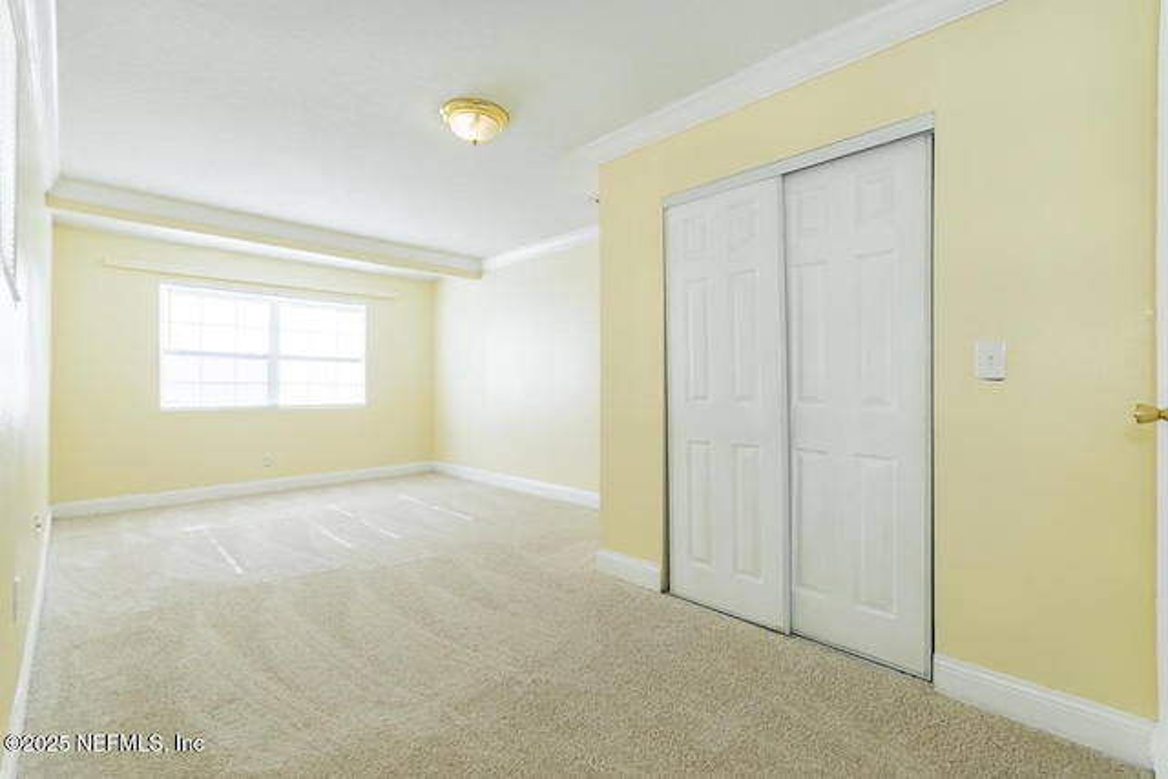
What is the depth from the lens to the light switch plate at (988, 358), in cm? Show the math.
Edge pixels: (990, 341), (990, 380)
Physical span parallel to the image plane: about 13.7 cm
Apparent span = 380 - 341 = 39 px
Focal length: about 530 px
Distance = focal length * physical span / apparent span = 530 * 13.7 / 39 = 186.2 cm
